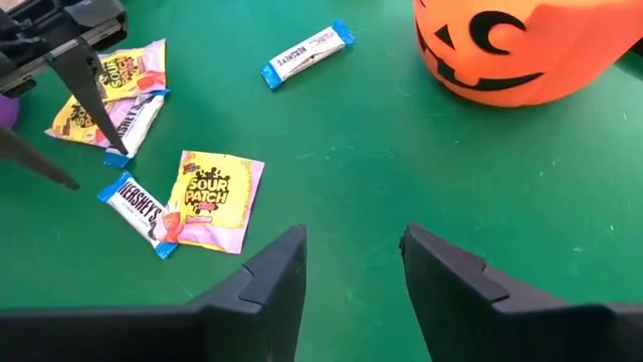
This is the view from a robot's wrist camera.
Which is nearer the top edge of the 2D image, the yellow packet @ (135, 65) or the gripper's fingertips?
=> The yellow packet @ (135, 65) is nearer the top of the 2D image than the gripper's fingertips.
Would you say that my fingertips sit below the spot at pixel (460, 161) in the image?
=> Yes.
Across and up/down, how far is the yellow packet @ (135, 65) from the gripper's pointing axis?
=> Go 22.4 centimetres to the left and 4.9 centimetres up.
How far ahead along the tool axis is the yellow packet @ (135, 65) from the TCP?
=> Still 28.3 centimetres.
